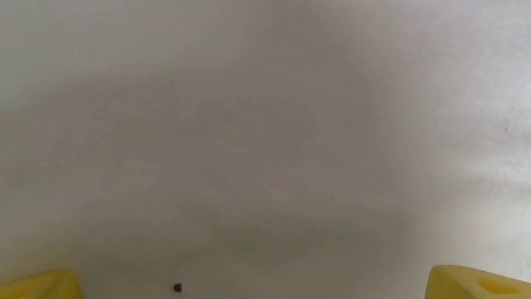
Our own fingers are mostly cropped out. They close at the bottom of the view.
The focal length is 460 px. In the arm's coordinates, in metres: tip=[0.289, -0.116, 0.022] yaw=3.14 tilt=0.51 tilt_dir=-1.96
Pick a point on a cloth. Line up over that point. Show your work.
Cloth: at (281, 75)
Spot straight below the gripper: (244, 274)
Error right in the picture ~ 0.009 m
Error up in the picture ~ 0.045 m
Picture right, in the arm's axes = (cos(yaw), sin(yaw)) = (cos(3.14), sin(3.14)) = (-1.000, 0.002)
Picture up, in the arm's axes = (-sin(yaw), cos(yaw)) = (-0.002, -1.000)
Move = error right * picture right + error up * picture up = 0.009 * (-1.000, 0.002) + 0.045 * (-0.002, -1.000) = (-0.009, -0.045) m
New position = tip + move = (0.289, -0.116) + (-0.009, -0.045) = (0.280, -0.161) m
Length of the move = sqrt((-0.009)**2 + (-0.045)**2) = 0.046 m
Lined up before moving (within 0.02 m)? 0.046 >= 0.02, so no
